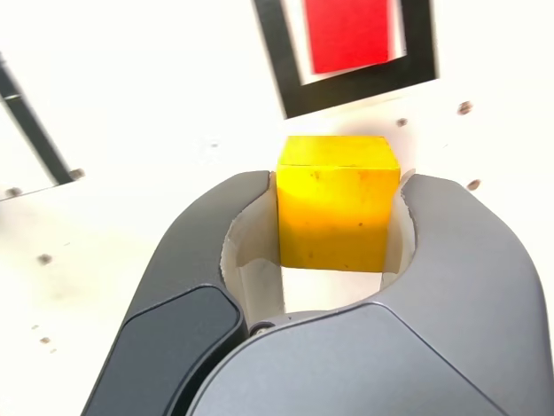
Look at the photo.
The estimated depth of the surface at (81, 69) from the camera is 22.4 cm.
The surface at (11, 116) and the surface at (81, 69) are 7.0 cm apart.
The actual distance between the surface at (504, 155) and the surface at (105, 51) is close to 26.8 cm.
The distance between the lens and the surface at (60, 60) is 22.3 cm.
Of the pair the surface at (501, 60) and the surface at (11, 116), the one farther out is the surface at (11, 116).
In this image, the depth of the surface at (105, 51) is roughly 21.8 cm.
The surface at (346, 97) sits 21.9 cm from the camera.
